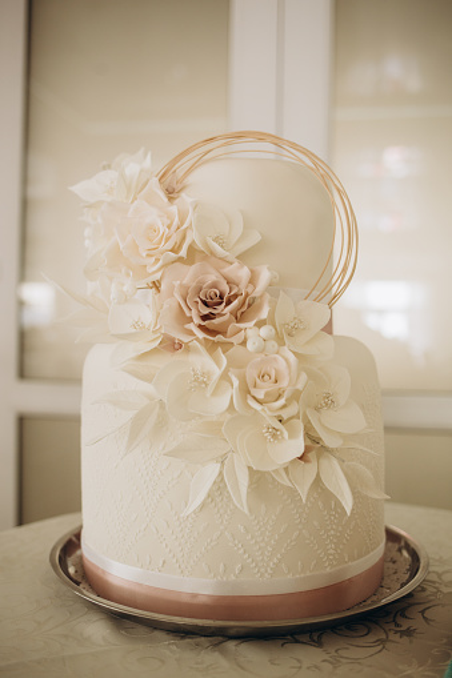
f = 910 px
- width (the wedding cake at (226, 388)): 0.211 m
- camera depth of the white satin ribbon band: 0.644 m
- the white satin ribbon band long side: 0.209 m
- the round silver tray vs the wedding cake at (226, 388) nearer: the wedding cake
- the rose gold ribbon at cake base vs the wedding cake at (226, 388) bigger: the wedding cake
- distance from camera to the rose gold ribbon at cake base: 0.643 m
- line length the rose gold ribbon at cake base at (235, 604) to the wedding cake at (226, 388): 0.156 m
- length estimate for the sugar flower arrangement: 0.295 m
